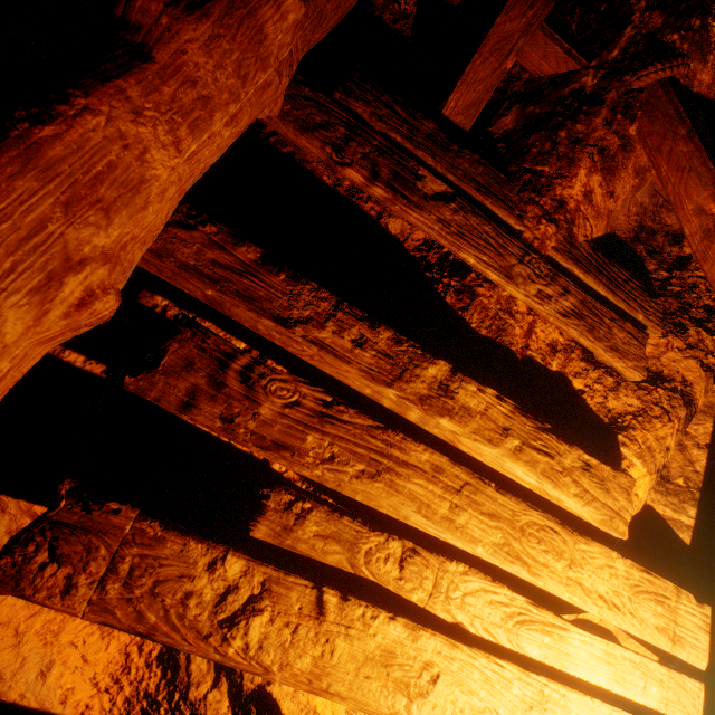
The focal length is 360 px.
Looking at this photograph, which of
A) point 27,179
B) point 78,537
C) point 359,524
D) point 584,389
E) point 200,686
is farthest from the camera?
point 584,389

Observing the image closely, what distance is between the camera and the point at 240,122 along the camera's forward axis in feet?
3.30

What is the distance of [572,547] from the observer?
1314 mm

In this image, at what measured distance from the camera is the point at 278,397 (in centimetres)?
107

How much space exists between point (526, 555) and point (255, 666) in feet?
3.00

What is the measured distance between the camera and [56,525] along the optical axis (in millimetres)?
828

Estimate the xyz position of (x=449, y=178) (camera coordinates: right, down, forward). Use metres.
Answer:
(0.39, -0.76, 1.52)

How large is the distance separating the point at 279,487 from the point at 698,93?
2355 mm

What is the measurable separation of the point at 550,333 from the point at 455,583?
120 centimetres

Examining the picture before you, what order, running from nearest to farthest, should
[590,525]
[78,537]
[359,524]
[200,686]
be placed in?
[78,537]
[359,524]
[200,686]
[590,525]

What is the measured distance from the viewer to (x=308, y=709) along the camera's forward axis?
1.29 metres

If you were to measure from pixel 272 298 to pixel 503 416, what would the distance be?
36.3 inches

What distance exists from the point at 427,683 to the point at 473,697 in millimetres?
166

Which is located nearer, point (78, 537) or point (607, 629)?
point (78, 537)

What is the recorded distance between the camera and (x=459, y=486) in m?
1.21

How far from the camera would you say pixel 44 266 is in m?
0.69

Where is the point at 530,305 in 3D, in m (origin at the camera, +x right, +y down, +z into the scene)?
(0.74, -0.22, 1.54)

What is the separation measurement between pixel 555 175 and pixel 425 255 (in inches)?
27.2

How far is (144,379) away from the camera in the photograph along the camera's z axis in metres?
0.96

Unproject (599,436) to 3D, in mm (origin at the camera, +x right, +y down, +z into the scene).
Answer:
(1109, 361, 1639)

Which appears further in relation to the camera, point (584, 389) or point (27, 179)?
point (584, 389)

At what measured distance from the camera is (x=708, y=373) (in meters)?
1.71

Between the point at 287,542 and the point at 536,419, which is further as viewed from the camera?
the point at 536,419
